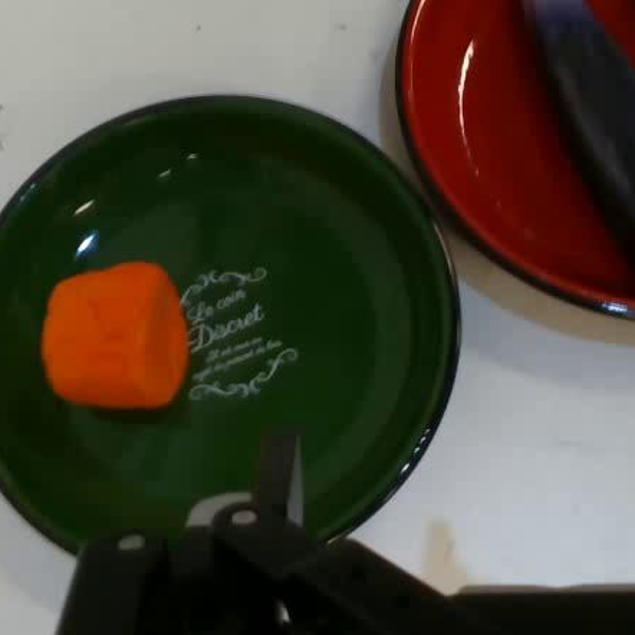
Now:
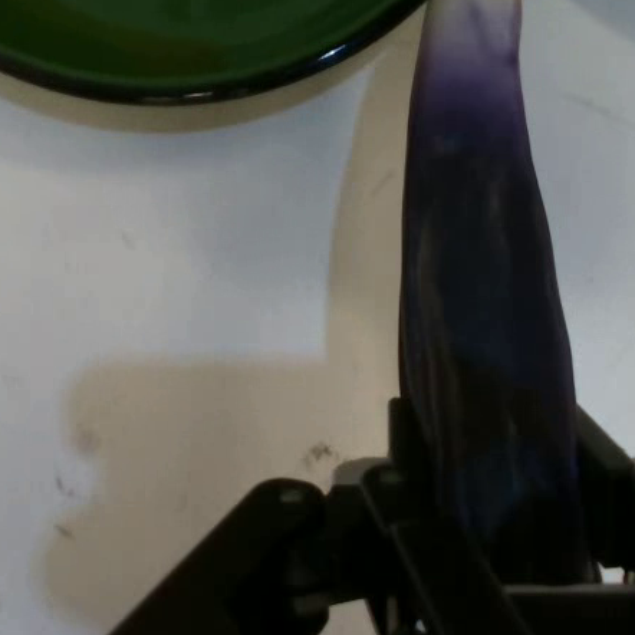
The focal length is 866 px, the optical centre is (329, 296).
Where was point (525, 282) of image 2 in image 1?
out of view
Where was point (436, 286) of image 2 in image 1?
out of view
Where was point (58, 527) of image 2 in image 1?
out of view
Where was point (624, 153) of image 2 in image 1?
[611, 465]
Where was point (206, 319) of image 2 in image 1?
out of view
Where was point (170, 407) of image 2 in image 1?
out of view
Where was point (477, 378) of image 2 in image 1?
out of view
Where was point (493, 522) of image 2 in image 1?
out of view
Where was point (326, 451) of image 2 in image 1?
out of view
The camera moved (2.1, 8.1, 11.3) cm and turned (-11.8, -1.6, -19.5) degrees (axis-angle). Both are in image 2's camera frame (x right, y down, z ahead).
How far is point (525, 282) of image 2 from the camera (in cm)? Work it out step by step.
Same point in image 1: out of view, so can't triangulate
Estimated depth ≈ 16.2 cm
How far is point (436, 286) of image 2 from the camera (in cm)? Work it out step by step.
Same point in image 1: out of view, so can't triangulate
Estimated depth ≈ 16.4 cm
